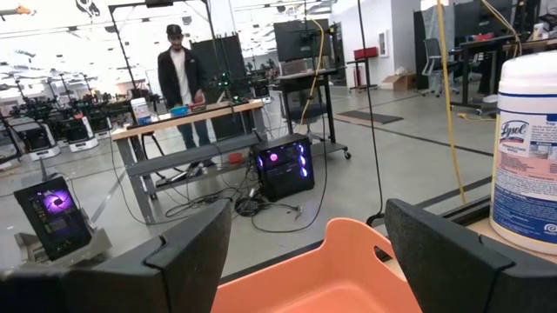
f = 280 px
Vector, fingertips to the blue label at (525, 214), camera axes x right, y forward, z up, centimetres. (22.8, 16.2, -3.4)
